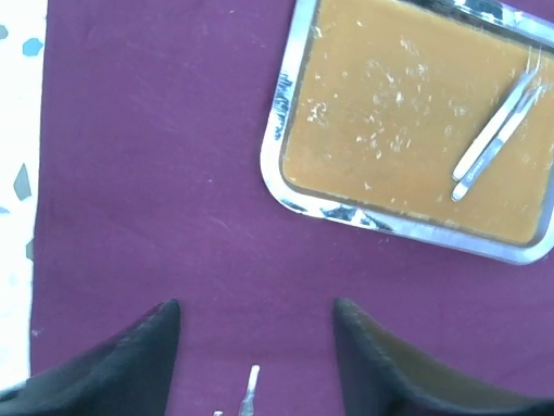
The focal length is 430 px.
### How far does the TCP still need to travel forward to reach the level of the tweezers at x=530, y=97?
22.5 cm along the approach axis.

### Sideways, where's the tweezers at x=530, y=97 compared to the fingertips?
Best guess: 21.1 cm to the right.

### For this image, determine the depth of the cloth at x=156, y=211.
The depth is 30.2 cm.

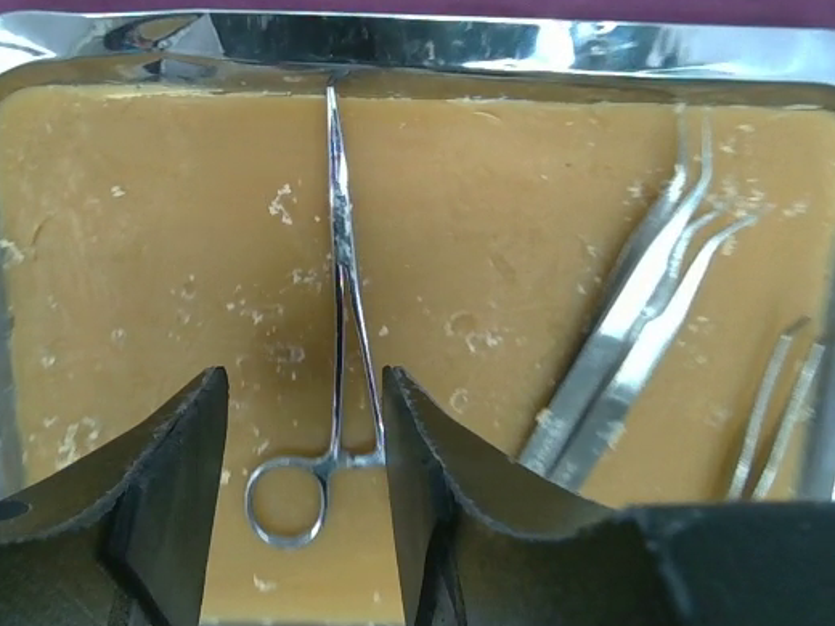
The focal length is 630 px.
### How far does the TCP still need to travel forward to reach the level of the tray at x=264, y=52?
5.9 cm along the approach axis.

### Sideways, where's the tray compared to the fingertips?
Best guess: 1.0 cm to the left.

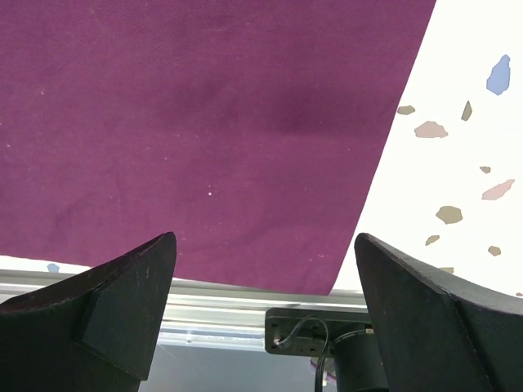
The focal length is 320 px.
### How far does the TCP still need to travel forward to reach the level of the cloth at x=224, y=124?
8.1 cm along the approach axis.

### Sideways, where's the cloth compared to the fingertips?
Best guess: 2.6 cm to the left.

